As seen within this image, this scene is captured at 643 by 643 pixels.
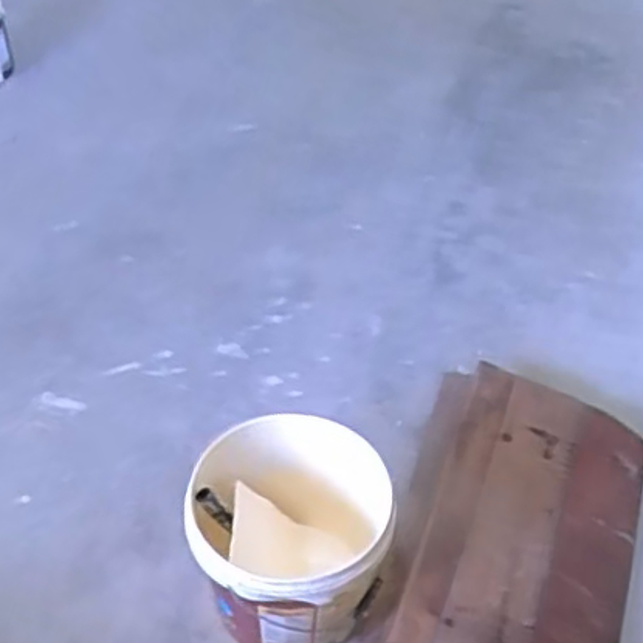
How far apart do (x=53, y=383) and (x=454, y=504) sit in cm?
85.9

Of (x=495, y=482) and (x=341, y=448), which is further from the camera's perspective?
(x=495, y=482)

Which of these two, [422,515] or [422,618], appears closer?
[422,618]

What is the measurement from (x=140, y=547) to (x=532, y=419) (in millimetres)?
782

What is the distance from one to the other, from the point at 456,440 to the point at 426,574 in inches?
13.84

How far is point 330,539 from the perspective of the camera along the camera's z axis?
1.503 meters

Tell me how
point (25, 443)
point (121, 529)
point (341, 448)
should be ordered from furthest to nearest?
point (25, 443) → point (121, 529) → point (341, 448)

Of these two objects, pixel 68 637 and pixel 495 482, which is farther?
pixel 495 482

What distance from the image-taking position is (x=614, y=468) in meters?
1.699

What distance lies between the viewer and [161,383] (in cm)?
181.0

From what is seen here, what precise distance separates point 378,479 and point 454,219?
3.796 ft

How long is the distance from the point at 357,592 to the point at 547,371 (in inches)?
32.64

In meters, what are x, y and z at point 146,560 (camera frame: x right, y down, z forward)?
(-0.299, 0.410, 1.522)

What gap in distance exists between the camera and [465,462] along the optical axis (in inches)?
66.37

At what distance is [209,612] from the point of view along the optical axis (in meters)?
1.461

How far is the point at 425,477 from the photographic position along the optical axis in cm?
169.1

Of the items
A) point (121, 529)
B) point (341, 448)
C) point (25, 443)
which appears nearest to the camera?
point (341, 448)

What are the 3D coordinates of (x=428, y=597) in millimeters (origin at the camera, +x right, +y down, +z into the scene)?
(176, 455, 1432)

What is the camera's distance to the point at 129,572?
1515mm

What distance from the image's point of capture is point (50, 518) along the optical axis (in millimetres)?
1629

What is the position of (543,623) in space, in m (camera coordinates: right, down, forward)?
(0.369, 0.505, 1.432)

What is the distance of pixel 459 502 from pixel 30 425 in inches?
33.84

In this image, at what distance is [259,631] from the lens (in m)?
1.321
